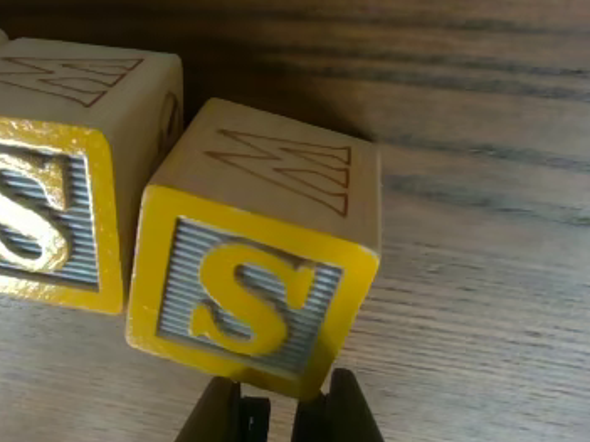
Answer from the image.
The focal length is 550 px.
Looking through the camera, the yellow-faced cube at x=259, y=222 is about 69 millimeters away.
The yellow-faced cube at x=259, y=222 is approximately 31 millimeters in width.
